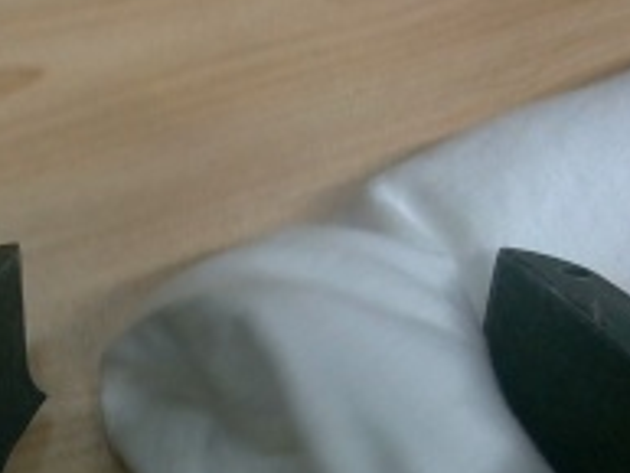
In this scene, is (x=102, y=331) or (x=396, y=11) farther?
(x=396, y=11)

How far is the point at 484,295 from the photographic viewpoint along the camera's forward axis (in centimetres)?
11.4

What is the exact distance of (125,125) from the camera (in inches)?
5.17

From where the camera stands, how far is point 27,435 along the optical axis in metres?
0.10

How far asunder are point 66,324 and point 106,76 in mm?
52

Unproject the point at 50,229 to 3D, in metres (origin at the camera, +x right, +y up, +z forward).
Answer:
(-0.046, 0.001, 0.117)

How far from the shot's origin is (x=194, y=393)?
8.9 cm

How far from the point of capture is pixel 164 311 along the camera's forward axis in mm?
93

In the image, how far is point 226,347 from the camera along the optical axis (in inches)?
3.55

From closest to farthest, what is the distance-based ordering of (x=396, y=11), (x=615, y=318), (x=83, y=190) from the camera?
(x=615, y=318) < (x=83, y=190) < (x=396, y=11)

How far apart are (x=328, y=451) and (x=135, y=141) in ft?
0.24

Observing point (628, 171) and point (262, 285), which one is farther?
point (628, 171)

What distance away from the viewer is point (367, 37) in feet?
0.52

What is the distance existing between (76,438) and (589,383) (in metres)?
0.06

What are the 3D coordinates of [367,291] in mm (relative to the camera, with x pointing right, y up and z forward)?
(7, -8, 100)

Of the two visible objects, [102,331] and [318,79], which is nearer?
[102,331]

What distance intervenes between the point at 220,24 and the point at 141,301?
6.5 cm

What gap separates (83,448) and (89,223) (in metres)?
0.04

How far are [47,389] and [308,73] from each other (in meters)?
0.08

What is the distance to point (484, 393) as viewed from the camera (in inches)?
3.71

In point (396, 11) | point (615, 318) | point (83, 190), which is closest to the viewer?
point (615, 318)

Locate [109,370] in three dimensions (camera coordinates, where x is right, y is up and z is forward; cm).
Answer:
(-2.8, -1.8, 9.4)

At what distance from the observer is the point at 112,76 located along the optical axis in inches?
5.35
